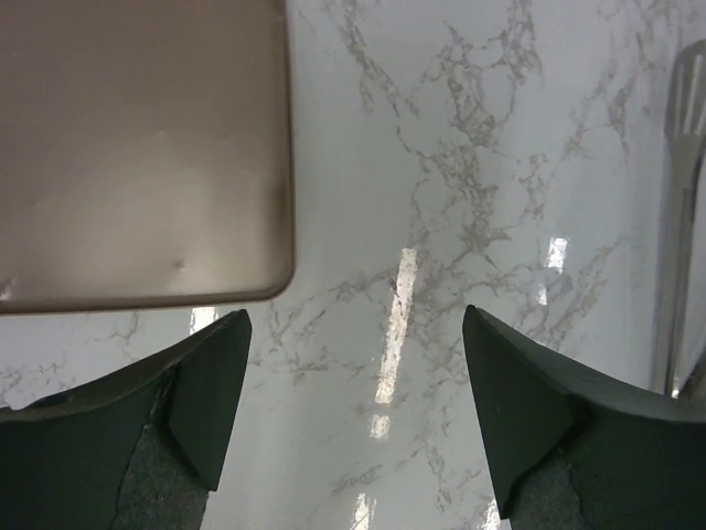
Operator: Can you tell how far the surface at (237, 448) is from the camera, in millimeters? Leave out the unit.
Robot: 285
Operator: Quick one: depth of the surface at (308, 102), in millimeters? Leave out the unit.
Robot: 249
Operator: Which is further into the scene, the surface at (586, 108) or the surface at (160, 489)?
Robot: surface at (586, 108)
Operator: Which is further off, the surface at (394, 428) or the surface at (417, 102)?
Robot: surface at (394, 428)
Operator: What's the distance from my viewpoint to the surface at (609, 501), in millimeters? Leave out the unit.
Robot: 66
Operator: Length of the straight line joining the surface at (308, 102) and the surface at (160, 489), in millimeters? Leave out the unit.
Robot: 216
